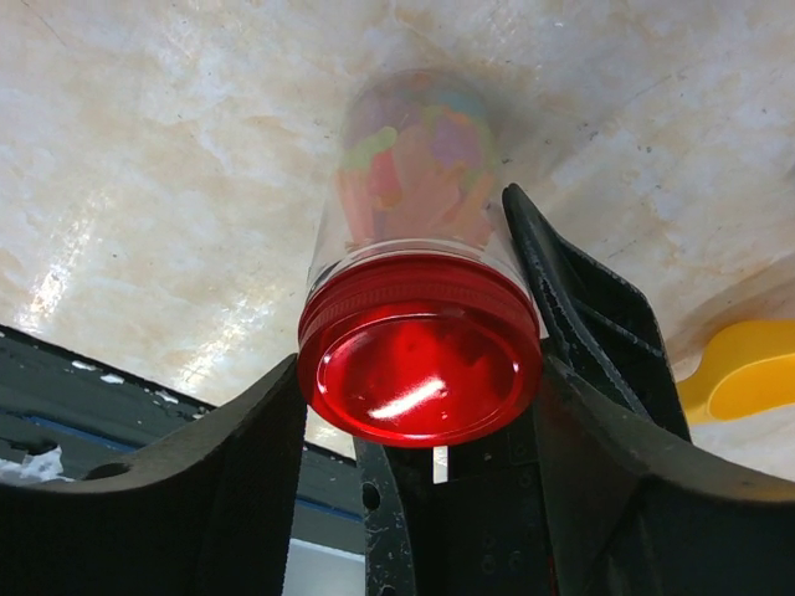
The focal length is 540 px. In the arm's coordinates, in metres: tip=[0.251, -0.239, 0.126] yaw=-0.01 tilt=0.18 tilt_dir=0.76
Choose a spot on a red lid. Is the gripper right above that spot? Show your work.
Red lid: at (419, 365)
Where the gripper would land: (388, 166)
Error right in the image: about -0.003 m
Error up in the image: about 0.015 m, ignoring height (the point only appears below the landing spot because of the viewpoint)
Image right, in the arm's axes = (cos(yaw), sin(yaw)) = (cos(-0.01), sin(-0.01)) = (1.000, -0.010)
Image up, in the arm's axes = (-sin(yaw), cos(yaw)) = (0.010, 1.000)
Move = error right * image right + error up * image up = -0.003 * (1.000, -0.010) + 0.015 * (0.010, 1.000) = (-0.003, 0.015) m
New position = tip + move = (0.251, -0.239) + (-0.003, 0.015) = (0.248, -0.224) m
Length of the move = sqrt((-0.003)^2 + 0.015^2) = 0.015 m
Lined up (within 0.02 m)? 0.015 < 0.02, so yes
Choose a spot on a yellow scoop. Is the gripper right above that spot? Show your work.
Yellow scoop: at (776, 363)
Where the gripper would land: (388, 166)
Error right in the image: about 0.210 m
Error up in the image: about -0.112 m
Image right, in the arm's axes = (cos(yaw), sin(yaw)) = (cos(-0.01), sin(-0.01)) = (1.000, -0.010)
Image up, in the arm's axes = (-sin(yaw), cos(yaw)) = (0.010, 1.000)
Move = error right * image right + error up * image up = 0.210 * (1.000, -0.010) + (-0.112) * (0.010, 1.000) = (0.209, -0.114) m
New position = tip + move = (0.251, -0.239) + (0.209, -0.114) = (0.460, -0.353) m
Length of the move = sqrt(0.209^2 + (-0.114)^2) = 0.238 m
Lined up (within 0.02 m)? 0.238 >= 0.02, so no
